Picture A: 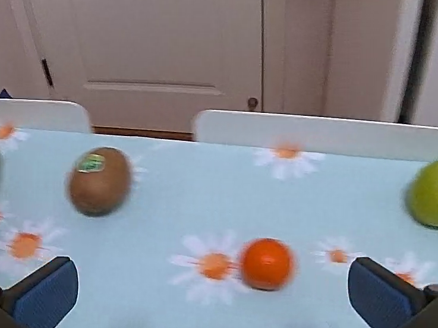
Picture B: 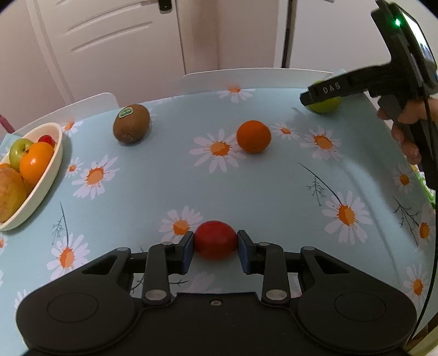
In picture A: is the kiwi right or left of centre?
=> left
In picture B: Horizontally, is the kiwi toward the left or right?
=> left
